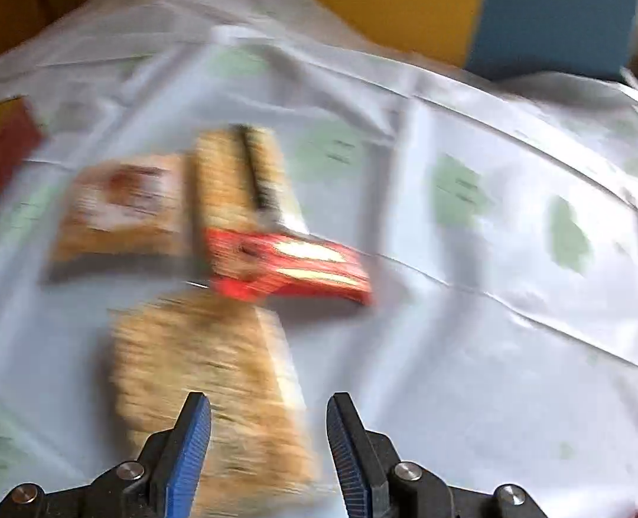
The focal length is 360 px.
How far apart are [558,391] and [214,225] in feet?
0.687

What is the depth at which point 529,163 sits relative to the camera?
253 millimetres

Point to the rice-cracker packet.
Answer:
(215, 398)

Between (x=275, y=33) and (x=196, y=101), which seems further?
(x=275, y=33)

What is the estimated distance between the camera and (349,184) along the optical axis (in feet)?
0.726

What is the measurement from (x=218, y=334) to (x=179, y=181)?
97 mm

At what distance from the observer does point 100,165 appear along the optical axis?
0.191 meters

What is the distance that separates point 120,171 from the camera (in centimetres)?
18.6

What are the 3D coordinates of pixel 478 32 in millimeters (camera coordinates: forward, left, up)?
(613, -355, 488)

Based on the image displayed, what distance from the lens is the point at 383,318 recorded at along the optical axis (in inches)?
7.01

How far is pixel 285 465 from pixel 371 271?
0.106 meters

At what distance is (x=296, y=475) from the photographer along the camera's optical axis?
122 millimetres

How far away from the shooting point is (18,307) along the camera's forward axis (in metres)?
0.160

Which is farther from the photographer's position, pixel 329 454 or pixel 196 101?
pixel 196 101

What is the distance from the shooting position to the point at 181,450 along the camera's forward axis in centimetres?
7.6

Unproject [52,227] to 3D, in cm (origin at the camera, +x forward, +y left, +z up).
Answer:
(18.7, 16.8, 2.6)

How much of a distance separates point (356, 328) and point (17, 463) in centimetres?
19.3

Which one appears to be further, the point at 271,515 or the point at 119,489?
the point at 271,515
